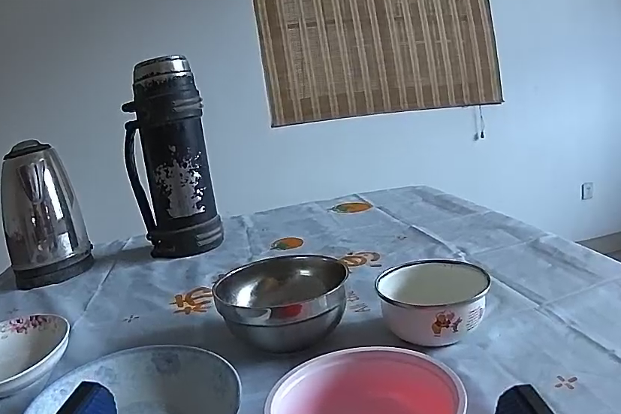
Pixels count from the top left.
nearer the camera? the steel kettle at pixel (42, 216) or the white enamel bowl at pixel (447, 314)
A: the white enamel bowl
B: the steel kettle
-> A
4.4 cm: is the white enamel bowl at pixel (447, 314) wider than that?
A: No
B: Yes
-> B
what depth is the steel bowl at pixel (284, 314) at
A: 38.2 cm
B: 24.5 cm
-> A
